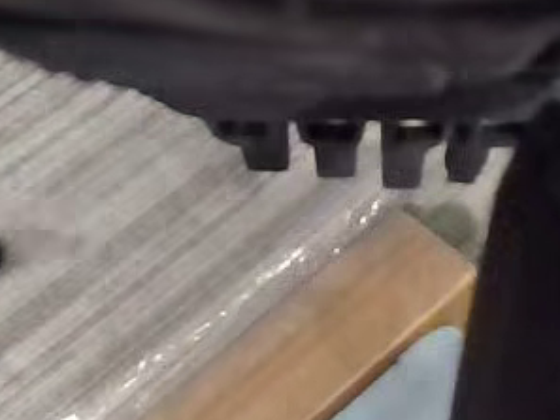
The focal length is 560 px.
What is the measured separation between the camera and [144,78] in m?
0.061

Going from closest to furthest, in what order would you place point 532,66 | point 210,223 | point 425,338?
point 532,66 < point 425,338 < point 210,223

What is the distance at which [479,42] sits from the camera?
0.047 m

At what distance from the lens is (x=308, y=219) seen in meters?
0.762

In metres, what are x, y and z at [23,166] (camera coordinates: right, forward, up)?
(-0.256, 0.625, 0.045)

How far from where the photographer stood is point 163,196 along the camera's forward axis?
2.243 feet

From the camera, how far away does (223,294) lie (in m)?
0.767

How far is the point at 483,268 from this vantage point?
0.211 ft

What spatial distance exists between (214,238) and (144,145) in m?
0.147

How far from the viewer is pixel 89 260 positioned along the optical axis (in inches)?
27.27

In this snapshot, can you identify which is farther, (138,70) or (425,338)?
(425,338)

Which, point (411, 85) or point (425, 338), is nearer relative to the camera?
point (411, 85)

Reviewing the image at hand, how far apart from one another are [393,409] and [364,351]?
83 millimetres

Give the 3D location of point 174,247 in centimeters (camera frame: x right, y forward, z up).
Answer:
(-12.5, 71.8, -4.6)

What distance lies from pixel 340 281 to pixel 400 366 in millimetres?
149

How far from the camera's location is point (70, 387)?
75.9cm

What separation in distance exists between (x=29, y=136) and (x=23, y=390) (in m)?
0.321

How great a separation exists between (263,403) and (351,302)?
0.146 m

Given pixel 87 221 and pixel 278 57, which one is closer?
pixel 278 57

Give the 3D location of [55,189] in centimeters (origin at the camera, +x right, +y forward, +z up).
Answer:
(-23.3, 64.5, 2.2)

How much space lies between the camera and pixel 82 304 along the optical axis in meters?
0.715

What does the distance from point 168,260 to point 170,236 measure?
34mm

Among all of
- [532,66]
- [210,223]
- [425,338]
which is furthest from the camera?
[210,223]
